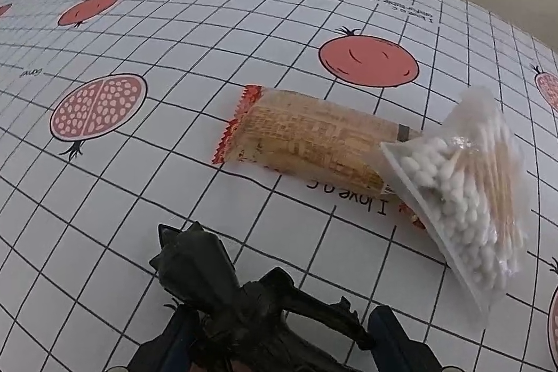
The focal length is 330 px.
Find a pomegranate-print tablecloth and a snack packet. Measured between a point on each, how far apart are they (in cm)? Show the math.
Pomegranate-print tablecloth: pixel (70, 235), depth: about 13.9 cm
Snack packet: pixel (310, 139), depth: about 13.3 cm
Gap across the image: about 12.4 cm
Depth gap = 13.9 - 13.3 = 0.6 cm
Straight-line distance = sqrt(gap across the image^2 + depth gap^2) = sqrt(12.4^2 + 0.6^2) = 12.4 cm
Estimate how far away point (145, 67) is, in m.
0.190
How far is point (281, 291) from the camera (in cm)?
10.5
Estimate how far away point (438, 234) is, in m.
0.107
